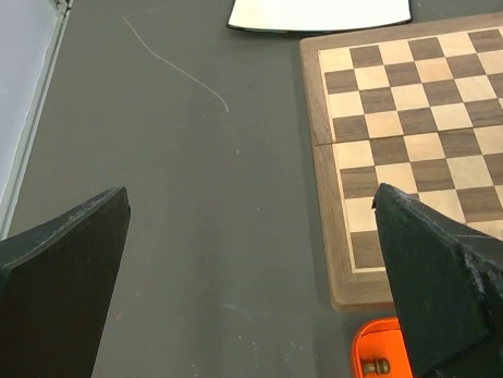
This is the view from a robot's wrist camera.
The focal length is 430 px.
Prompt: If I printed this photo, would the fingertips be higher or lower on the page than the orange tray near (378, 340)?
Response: In the photo, the fingertips appear higher than the orange tray near (378, 340).

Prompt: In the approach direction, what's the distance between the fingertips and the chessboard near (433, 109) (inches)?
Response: Roughly 7.9 in ahead of the tips.

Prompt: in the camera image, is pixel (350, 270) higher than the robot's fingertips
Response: No.

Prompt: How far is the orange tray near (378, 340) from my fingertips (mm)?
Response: I estimate 237 mm.

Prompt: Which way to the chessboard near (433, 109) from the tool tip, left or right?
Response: Right!

